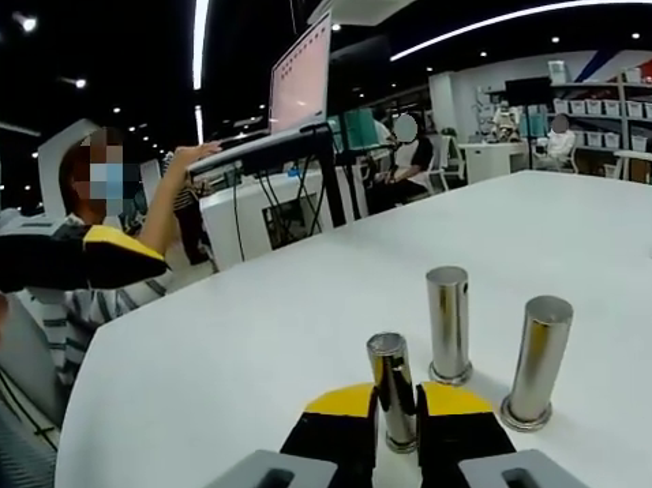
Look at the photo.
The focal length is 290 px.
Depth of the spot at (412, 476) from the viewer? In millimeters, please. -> 88 mm
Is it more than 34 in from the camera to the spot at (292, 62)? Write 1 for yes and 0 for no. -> 0
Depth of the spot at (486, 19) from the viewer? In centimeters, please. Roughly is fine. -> 270 cm
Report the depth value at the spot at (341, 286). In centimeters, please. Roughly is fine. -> 28 cm
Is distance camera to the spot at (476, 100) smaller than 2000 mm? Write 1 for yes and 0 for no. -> 0
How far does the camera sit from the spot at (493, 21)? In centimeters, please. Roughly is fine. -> 266 cm
